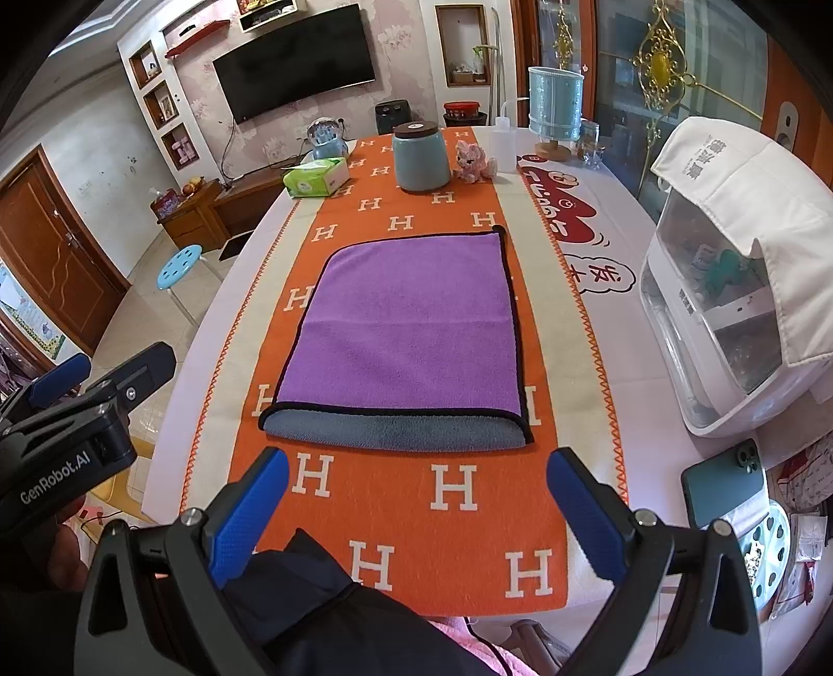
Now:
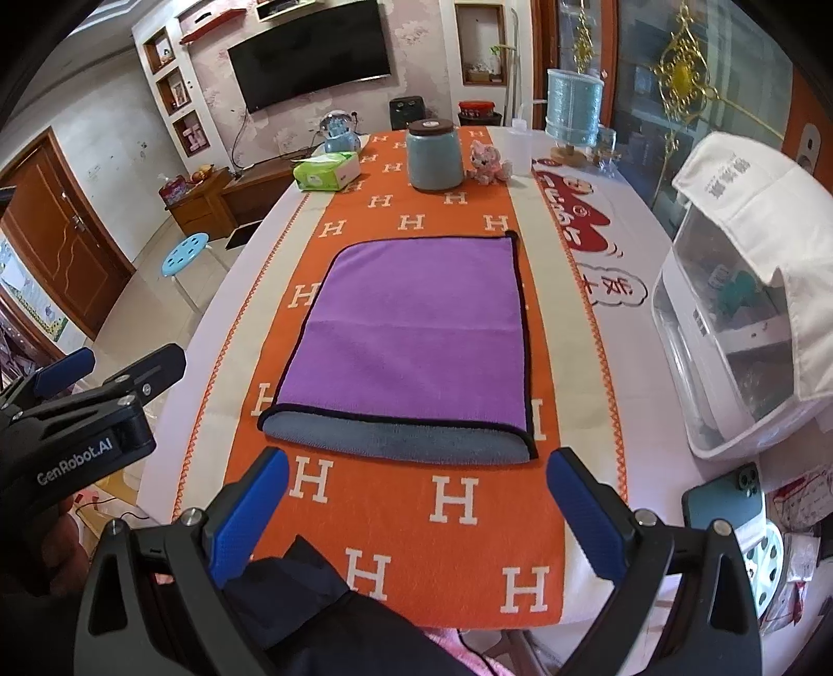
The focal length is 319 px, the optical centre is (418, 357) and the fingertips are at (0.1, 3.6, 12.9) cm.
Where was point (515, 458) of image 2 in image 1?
[511, 443]
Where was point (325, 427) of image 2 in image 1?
[325, 422]
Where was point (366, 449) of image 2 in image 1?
[365, 442]
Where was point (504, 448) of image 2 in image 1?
[500, 434]
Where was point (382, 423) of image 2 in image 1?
[380, 416]
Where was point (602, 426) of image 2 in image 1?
[596, 409]
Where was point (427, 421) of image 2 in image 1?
[424, 411]
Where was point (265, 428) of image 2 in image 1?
[266, 427]
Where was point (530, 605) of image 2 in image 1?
[535, 588]
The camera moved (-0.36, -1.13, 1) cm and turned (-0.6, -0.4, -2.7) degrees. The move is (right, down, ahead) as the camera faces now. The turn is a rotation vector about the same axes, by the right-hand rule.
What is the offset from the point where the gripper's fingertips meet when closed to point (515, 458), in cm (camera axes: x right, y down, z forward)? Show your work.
In image 1: (511, 443)
Lens distortion: too large to triangulate
Estimated depth ≈ 28.2 cm
Right of the camera ≈ 9.2 cm
Down from the camera ≈ 9.6 cm
Offset = (right, down, depth) - fingertips = (9.2, 9.6, 28.2) - (0.1, 3.6, 12.9) = (9.1, 6.0, 15.3) cm
Between the fingers? no
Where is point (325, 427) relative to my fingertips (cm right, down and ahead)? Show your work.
In image 1: (325, 422)
Lens distortion: small
With the camera's turn undone = (325, 422) rotated by (0.6, 0.4, 2.7) degrees = (325, 414)
Disparity in y = 414 - 427 = -13 px
Pixels from centre = 414 - 357 = 57 px
Depth = (focal length * move down - pixels from centre * move ahead) / disparity = (319 * (-1.13) - 57 * 1) / (-13) = (-360.47 - 57) / (-13) = -417.47 / (-13) = 32.1 cm
Right of the camera ≈ -9.8 cm
Down from the camera ≈ 7.3 cm
Offset = (right, down, depth) - fingertips = (-9.8, 7.3, 32.1) - (0.1, 3.6, 12.9) = (-9.9, 3.7, 19.2) cm
Between the fingers? no
